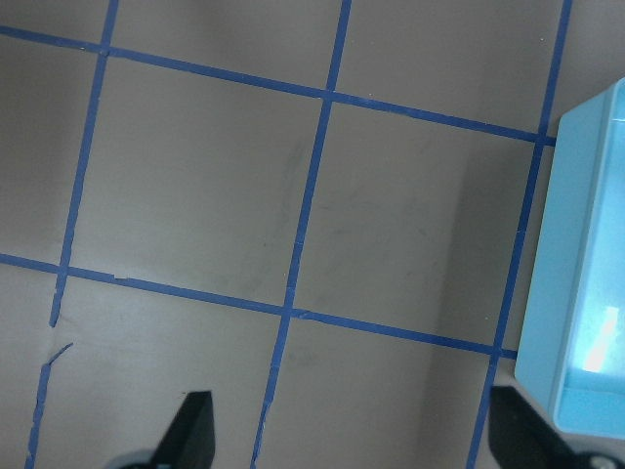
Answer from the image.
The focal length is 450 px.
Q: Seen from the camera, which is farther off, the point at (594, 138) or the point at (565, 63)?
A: point at (565, 63)
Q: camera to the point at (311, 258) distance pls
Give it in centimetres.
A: 49.9
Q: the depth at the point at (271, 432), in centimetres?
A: 50.8
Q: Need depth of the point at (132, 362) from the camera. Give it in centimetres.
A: 50.0
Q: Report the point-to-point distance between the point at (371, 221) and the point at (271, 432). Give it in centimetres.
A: 26.0
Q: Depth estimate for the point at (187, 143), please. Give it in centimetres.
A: 48.9
